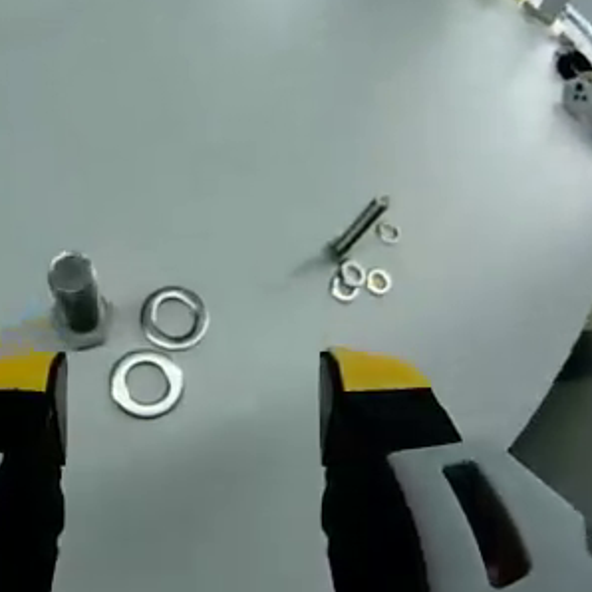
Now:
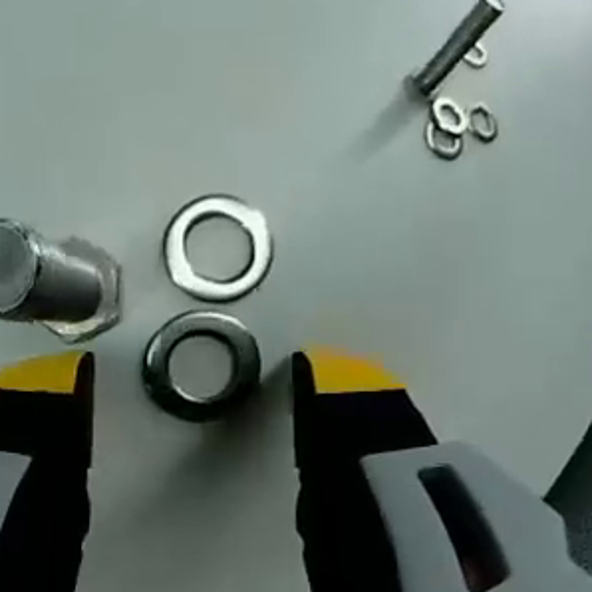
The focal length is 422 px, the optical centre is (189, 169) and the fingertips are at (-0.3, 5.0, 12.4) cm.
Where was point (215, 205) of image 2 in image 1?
[180, 295]
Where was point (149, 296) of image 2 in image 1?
[125, 334]
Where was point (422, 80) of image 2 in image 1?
[336, 246]
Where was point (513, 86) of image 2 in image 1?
[416, 259]
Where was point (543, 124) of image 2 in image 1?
[434, 291]
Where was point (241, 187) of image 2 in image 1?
[198, 287]
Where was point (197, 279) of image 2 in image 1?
[157, 332]
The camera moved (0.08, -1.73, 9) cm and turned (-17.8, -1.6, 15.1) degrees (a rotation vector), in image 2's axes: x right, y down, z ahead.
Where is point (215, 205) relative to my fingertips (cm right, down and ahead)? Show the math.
Same point in image 1: (180, 295)
Lens distortion: too large to triangulate
Depth by eye ≈ 14.3 cm
Right of the camera = (x - centre x) * depth / focal length = (215 - 189) * 14.3 / 422 = 0.9 cm
Down from the camera = (y - centre y) * depth / focal length = (205 - 169) * 14.3 / 422 = 1.2 cm
From the fingertips = (right, down, depth) - fingertips = (0.9, 1.2, 14.3) - (-0.3, 5.0, 12.4) = (1.2, -3.8, 1.9) cm
Is that point where the fingertips would close? no
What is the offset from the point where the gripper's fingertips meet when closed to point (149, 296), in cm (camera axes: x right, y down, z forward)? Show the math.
Same point in image 1: (125, 334)
Lens distortion: too large to triangulate
Depth by eye ≈ 13.4 cm
Right of the camera ≈ -1.3 cm
Down from the camera ≈ 4.2 cm
From the fingertips = (right, down, depth) - fingertips = (-1.3, 4.2, 13.4) - (-0.3, 5.0, 12.4) = (-1.0, -0.8, 1.0) cm
Is that point where the fingertips would close? maybe
